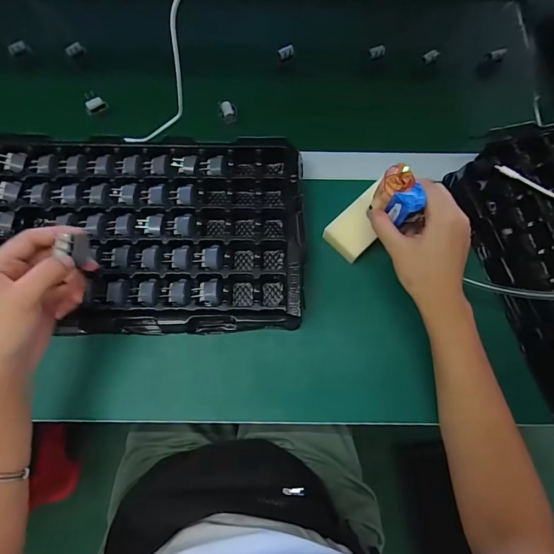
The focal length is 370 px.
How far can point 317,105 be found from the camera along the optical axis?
571 mm

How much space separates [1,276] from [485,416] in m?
0.44

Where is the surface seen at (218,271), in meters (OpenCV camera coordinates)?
(-0.061, -0.006, 0.384)

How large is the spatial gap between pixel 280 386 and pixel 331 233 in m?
0.18

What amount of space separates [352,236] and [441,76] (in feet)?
1.04

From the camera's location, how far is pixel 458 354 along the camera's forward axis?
14.10 inches

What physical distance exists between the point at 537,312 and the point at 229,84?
491 mm

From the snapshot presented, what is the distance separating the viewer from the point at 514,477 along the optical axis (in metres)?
0.33

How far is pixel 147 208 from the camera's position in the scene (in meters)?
0.40

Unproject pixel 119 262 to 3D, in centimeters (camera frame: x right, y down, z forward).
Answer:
(-16.6, -1.5, 38.9)

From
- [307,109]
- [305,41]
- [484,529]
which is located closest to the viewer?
[484,529]

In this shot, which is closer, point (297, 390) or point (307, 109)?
point (297, 390)

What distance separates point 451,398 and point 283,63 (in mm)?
489

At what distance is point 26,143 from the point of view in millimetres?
417

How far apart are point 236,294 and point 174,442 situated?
26.3 cm

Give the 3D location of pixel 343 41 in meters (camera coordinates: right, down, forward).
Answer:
(0.094, -0.332, 0.518)

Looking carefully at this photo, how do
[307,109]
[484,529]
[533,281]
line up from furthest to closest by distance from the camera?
1. [307,109]
2. [533,281]
3. [484,529]

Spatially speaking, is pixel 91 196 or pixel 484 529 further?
pixel 91 196

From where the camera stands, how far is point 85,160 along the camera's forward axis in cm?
42.0

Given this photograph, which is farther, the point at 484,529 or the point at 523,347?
the point at 523,347

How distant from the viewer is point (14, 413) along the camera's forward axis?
298 millimetres

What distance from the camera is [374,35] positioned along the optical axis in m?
0.51

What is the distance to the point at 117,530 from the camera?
414 mm
